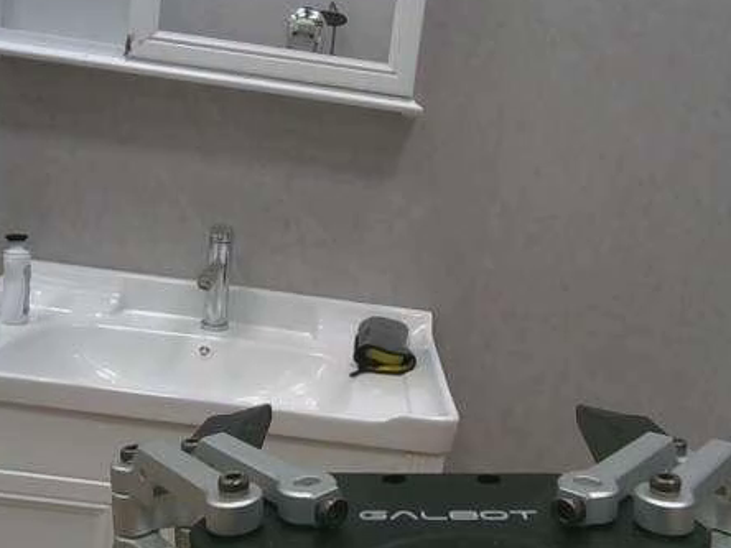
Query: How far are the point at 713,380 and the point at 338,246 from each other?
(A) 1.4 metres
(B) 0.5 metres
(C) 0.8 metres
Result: C
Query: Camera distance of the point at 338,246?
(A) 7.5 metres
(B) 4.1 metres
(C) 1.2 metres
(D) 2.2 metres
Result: C
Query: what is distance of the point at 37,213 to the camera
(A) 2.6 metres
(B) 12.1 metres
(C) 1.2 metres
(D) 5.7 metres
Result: C
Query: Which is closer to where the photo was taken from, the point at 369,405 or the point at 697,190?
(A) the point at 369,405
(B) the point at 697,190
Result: A
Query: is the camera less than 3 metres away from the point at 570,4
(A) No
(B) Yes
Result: B
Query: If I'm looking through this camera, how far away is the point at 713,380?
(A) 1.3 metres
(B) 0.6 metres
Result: A
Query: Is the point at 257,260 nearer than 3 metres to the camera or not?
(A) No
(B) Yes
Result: B
